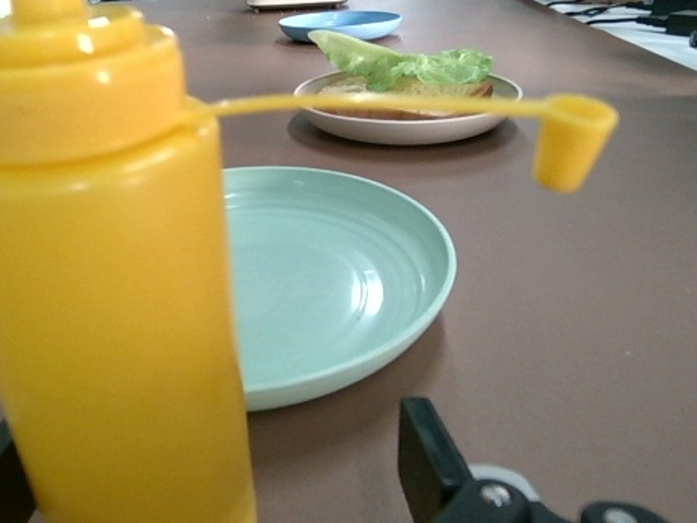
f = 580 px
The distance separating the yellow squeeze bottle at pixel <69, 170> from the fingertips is 4.2 inches.
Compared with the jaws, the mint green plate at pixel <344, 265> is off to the right.
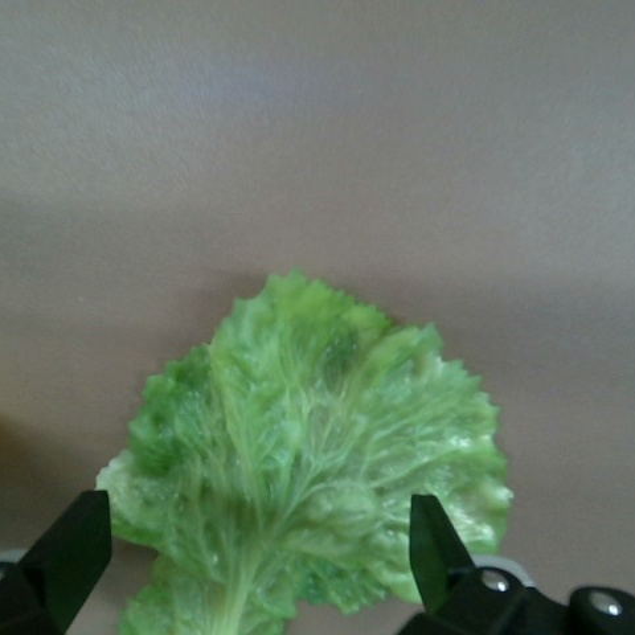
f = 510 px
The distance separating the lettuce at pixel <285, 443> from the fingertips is 1.2 inches.
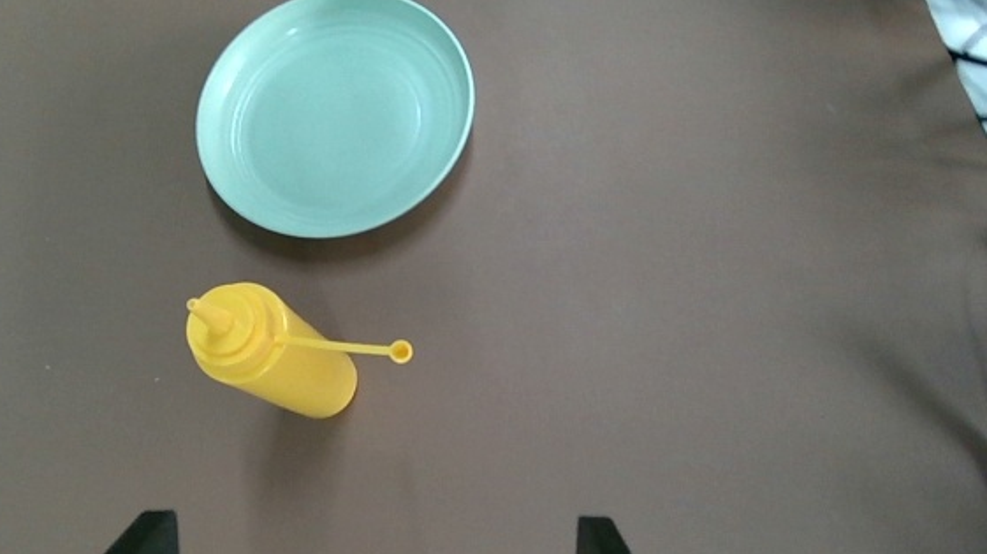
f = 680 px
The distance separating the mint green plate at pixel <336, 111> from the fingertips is 15.1 inches.
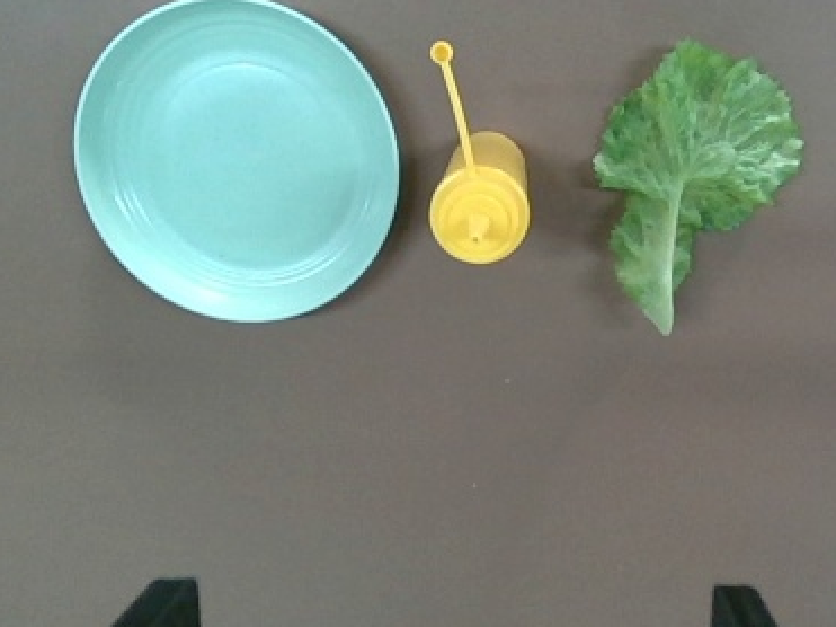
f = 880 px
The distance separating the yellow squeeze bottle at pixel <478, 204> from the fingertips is 10.3 inches.
